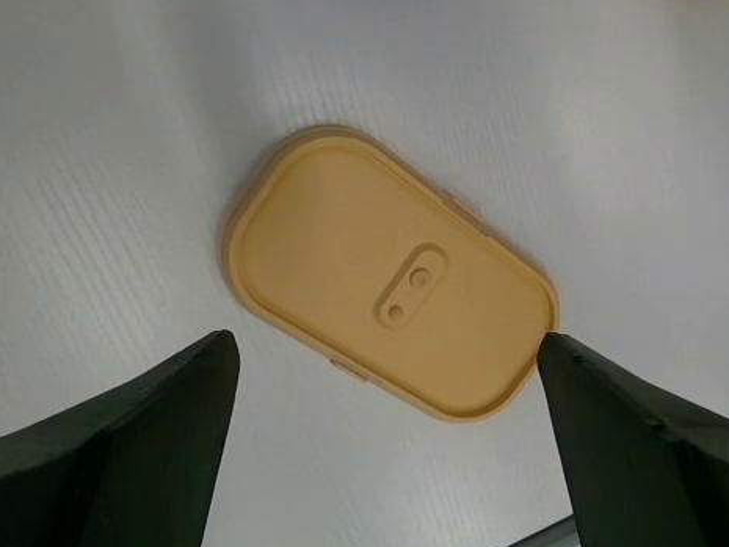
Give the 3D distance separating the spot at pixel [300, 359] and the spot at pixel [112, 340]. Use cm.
about 8.8 centimeters
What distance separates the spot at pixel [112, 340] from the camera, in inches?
about 11.3 inches
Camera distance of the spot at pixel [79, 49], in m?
about 0.250 meters
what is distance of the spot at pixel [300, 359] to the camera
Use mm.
about 311 millimeters
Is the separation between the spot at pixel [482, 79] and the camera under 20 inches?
yes
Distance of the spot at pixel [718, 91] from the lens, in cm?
about 32.9 centimeters
